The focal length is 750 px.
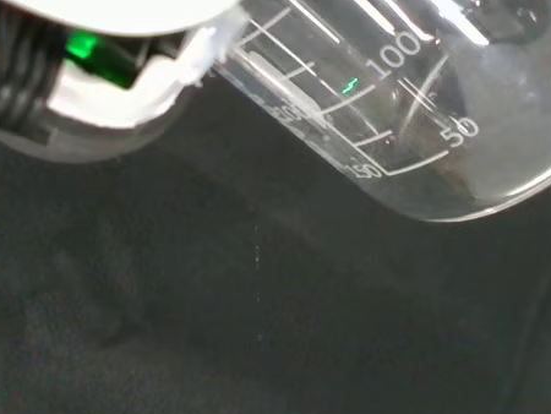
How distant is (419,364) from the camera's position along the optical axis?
337 millimetres

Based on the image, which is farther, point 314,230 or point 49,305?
point 314,230

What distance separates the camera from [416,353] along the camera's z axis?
33.6 centimetres

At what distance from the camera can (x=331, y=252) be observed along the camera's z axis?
1.017ft

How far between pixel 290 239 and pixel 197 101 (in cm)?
6.7

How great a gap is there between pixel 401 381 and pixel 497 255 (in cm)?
7.7

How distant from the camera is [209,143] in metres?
0.279

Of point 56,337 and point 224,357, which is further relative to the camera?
point 224,357

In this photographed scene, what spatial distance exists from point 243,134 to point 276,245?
0.046 meters

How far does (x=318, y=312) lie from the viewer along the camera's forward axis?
12.13 inches

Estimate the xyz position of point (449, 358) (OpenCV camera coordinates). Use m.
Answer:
(0.079, 0.069, 0.346)

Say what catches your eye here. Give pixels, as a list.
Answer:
- held beaker (426, 60)

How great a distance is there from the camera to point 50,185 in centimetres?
25.0

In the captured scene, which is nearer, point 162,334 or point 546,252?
point 162,334

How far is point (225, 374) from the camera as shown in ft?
0.943

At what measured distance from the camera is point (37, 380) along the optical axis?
25.1cm

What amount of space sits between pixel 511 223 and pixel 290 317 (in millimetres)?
126

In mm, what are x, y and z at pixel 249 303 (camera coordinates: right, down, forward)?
(-10, 38, 291)
